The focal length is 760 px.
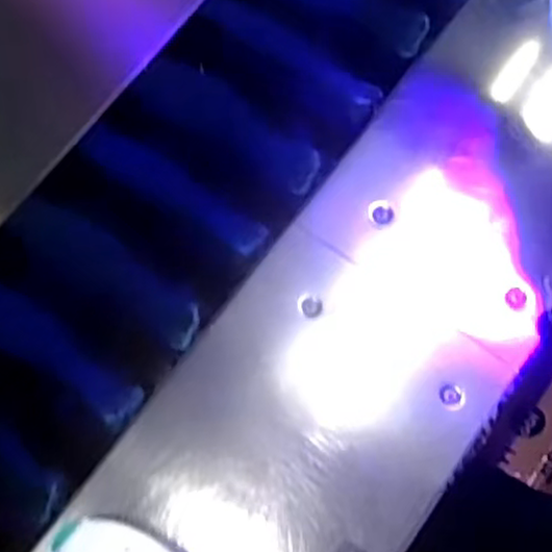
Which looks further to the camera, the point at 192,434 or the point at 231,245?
the point at 231,245

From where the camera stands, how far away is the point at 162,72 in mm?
696

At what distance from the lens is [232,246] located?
26.71 inches

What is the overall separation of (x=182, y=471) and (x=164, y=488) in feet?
0.062

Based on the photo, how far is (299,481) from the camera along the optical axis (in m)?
0.560

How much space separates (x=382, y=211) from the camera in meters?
0.644

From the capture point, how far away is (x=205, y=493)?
1.832ft

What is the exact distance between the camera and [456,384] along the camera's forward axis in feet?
1.947

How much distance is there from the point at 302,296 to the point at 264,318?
0.036m

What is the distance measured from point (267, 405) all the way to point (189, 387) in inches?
2.47

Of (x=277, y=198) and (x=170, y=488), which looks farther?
(x=277, y=198)

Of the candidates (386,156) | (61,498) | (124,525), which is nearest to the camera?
(124,525)

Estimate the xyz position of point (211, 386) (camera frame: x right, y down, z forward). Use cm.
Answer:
(-5.0, 8.7, 59.4)

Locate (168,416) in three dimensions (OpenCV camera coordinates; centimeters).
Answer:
(-8.3, 10.9, 58.5)

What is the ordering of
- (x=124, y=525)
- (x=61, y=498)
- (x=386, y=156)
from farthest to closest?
(x=386, y=156)
(x=61, y=498)
(x=124, y=525)

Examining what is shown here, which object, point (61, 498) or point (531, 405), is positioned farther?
point (531, 405)

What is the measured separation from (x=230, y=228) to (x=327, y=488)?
0.252 metres

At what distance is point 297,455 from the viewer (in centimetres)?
56.9

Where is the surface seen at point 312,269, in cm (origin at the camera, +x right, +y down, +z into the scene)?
(3.1, -0.5, 62.9)

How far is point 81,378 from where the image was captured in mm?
630

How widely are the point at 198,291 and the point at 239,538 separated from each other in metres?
0.220

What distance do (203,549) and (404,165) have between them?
36.2cm

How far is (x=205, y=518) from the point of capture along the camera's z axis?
54.8 centimetres
